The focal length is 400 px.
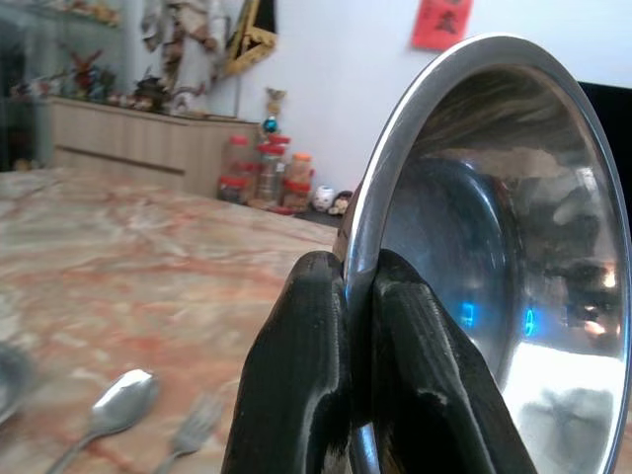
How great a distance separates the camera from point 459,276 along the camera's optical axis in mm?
166

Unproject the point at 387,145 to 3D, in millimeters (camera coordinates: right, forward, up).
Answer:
(14, 84, 19)

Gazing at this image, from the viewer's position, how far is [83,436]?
0.28 meters

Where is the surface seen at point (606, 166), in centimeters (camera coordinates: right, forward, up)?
(11.4, 15.9, 2.8)

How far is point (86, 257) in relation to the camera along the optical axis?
554 mm

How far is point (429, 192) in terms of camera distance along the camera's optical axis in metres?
0.15

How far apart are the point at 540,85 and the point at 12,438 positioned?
36.0cm

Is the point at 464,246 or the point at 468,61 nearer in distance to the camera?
the point at 468,61

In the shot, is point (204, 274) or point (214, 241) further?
point (214, 241)

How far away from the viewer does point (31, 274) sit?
482mm

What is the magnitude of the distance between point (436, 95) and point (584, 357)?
0.15 m

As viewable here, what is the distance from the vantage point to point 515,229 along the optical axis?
17.9cm

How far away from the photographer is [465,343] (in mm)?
66

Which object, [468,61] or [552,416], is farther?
[552,416]

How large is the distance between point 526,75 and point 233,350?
364 millimetres

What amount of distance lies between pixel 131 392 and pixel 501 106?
1.054 feet

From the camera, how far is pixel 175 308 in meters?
0.47

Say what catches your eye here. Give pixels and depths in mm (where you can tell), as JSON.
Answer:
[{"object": "fork", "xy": [195, 426], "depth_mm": 303}, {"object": "spoon", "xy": [112, 408], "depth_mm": 301}, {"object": "red wall paper", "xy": [438, 23]}]
